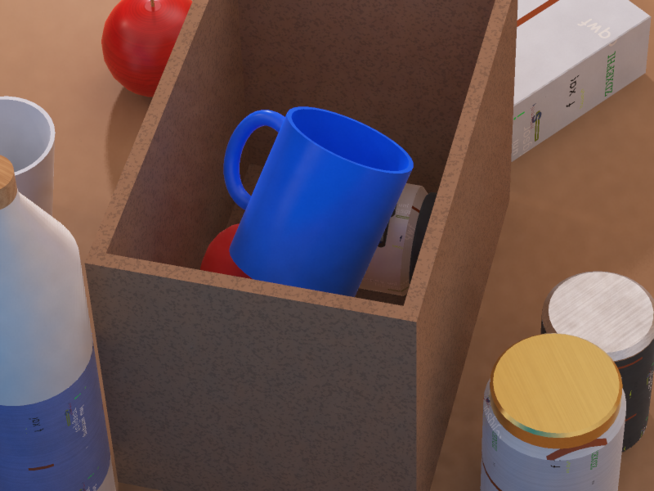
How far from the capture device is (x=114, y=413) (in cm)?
157.9

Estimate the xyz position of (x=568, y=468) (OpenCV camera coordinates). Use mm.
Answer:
(145, 134, 1506)

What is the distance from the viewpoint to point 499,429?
59.57 inches

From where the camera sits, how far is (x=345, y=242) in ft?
4.971

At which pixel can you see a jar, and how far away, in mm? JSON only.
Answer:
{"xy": [553, 417], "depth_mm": 1496}

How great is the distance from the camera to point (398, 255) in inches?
66.02

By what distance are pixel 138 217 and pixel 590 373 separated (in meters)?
0.292

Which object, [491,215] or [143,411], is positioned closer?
[143,411]

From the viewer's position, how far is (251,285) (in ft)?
4.777

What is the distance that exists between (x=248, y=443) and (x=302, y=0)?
1.018ft

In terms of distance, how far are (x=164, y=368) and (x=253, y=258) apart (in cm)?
8.7

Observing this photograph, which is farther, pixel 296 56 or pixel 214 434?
pixel 296 56

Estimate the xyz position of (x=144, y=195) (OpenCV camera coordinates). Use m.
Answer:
(-0.112, -0.030, 1.539)

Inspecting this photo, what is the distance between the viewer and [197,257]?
1705 millimetres

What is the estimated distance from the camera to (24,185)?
1.709 metres

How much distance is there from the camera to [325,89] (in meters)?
1.737

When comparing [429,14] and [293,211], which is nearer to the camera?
[293,211]

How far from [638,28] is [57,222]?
1.800 ft
